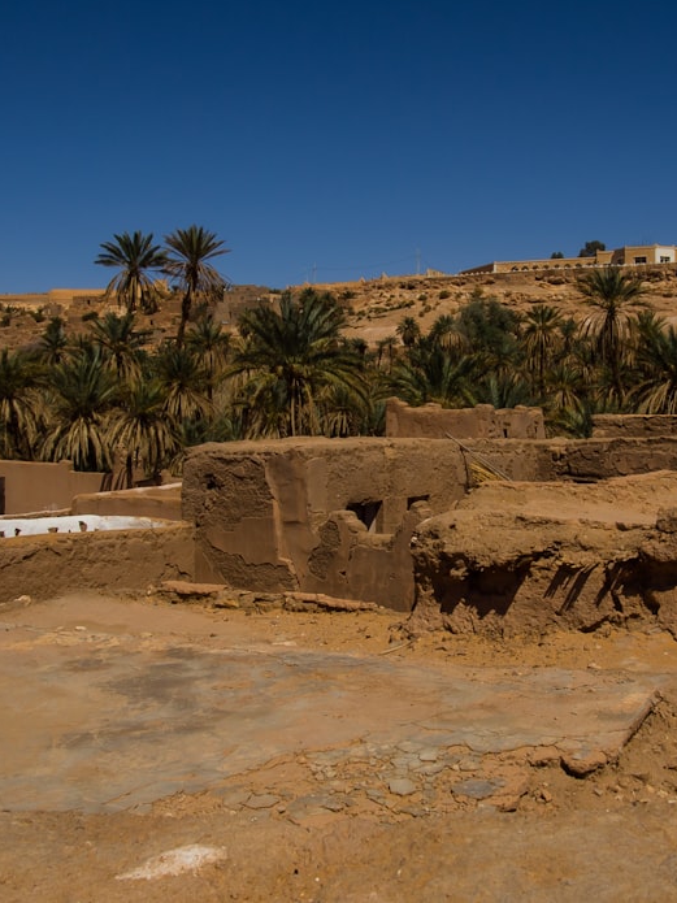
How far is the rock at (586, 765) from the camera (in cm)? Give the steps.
Endpoints: (560, 756), (613, 756)
True size ≈ 27.8 cm
Apparent size = 613 − 560 = 53 px
Focal length ≈ 1020 px
Depth = focal length × true size ÷ apparent size = 1020 × 27.8 ÷ 53 = 535.0 cm
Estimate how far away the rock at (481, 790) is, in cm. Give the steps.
Endpoints: (452, 787), (502, 787)
True size ≈ 25.9 cm
Apparent size = 502 − 452 = 50 px
Depth = focal length × true size ÷ apparent size = 1020 × 25.9 ÷ 50 = 528.4 cm
